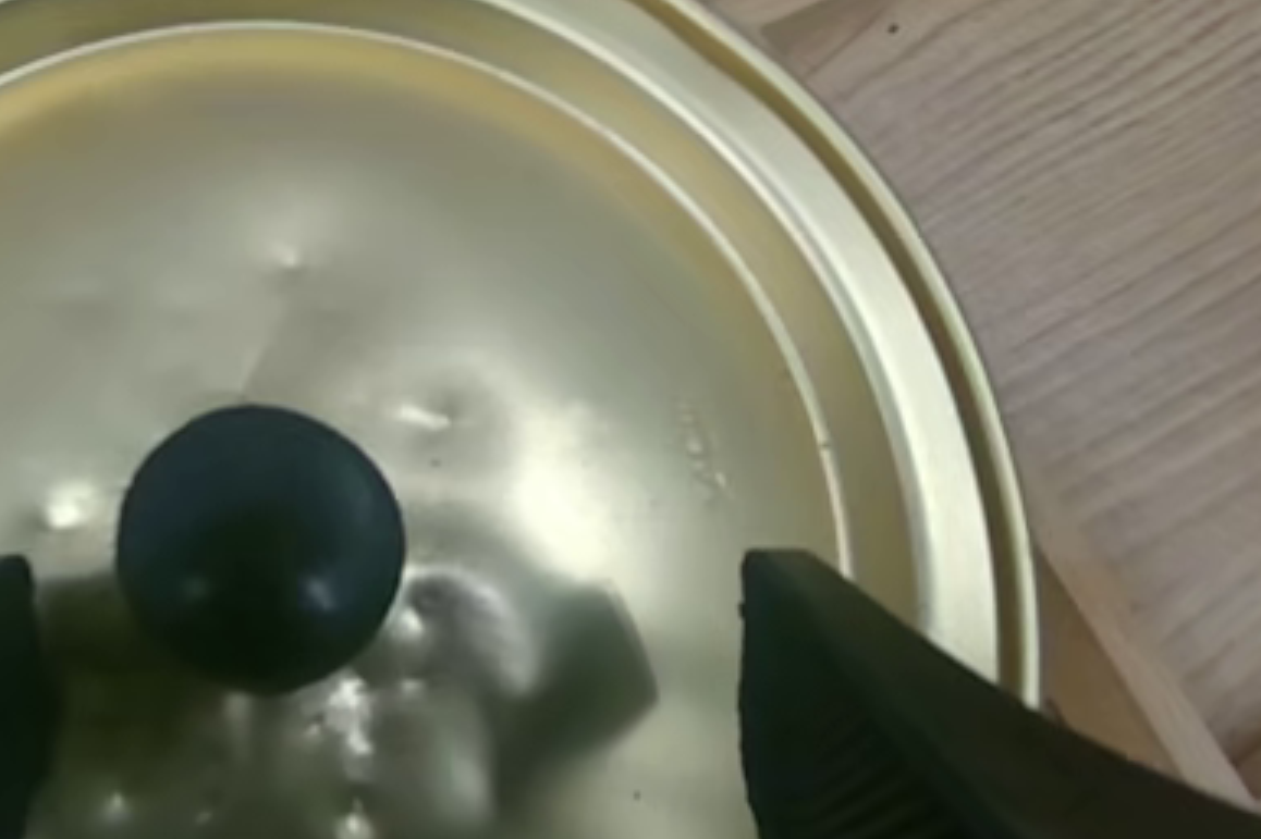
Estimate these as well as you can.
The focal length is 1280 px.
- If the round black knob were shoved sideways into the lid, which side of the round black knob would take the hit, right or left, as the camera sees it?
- Right
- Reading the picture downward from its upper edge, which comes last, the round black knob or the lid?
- The round black knob
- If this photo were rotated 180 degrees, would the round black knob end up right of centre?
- Yes
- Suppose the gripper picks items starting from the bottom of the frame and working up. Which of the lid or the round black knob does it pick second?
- The lid
